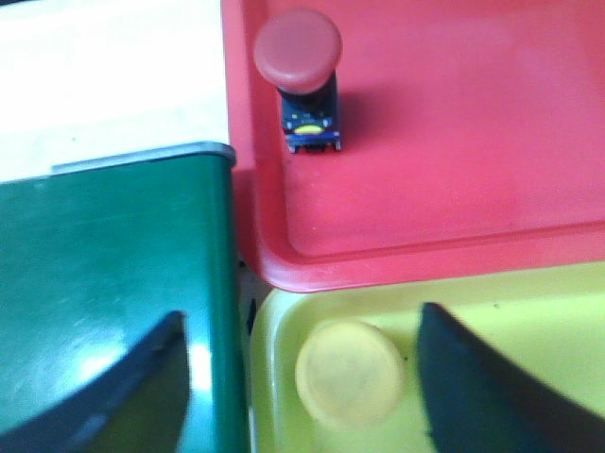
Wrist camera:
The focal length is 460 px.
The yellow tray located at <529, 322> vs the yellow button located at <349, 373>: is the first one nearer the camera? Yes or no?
no
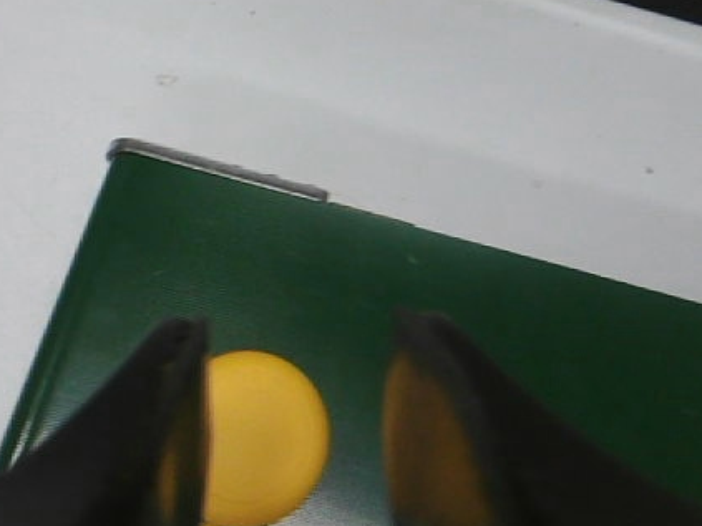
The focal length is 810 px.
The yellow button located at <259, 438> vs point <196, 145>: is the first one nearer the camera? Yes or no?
yes
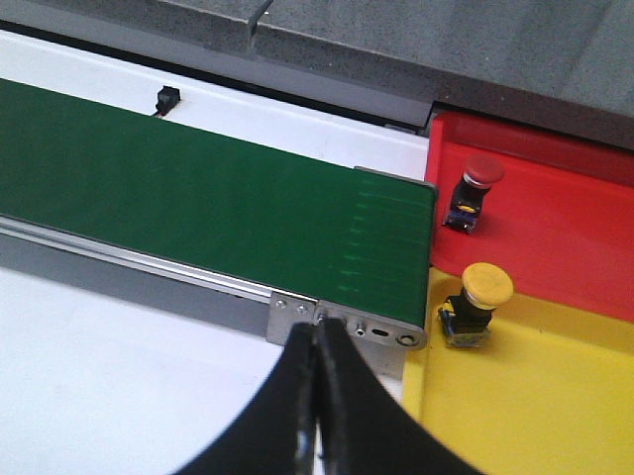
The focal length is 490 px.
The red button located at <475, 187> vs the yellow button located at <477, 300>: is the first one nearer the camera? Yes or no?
no
